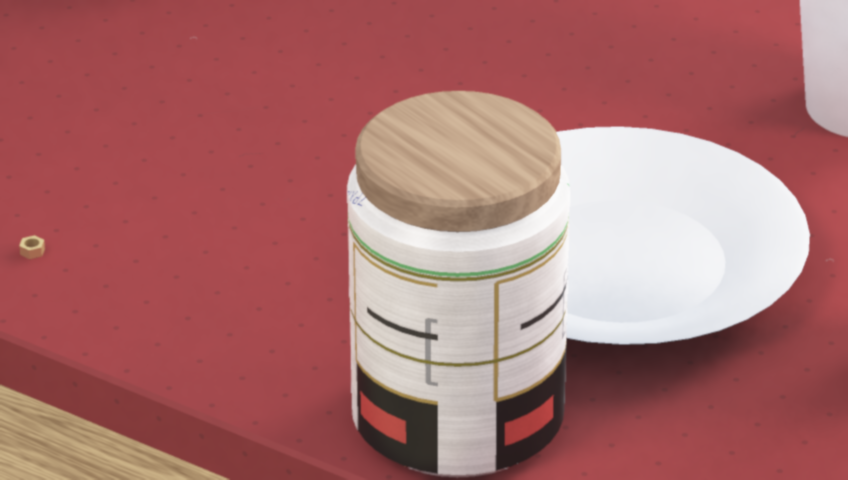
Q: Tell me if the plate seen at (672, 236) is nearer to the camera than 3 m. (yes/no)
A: yes
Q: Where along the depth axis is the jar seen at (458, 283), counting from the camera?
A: 1.36 m
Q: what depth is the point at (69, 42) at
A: 1.69 m
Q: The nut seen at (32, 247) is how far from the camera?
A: 1.54 m
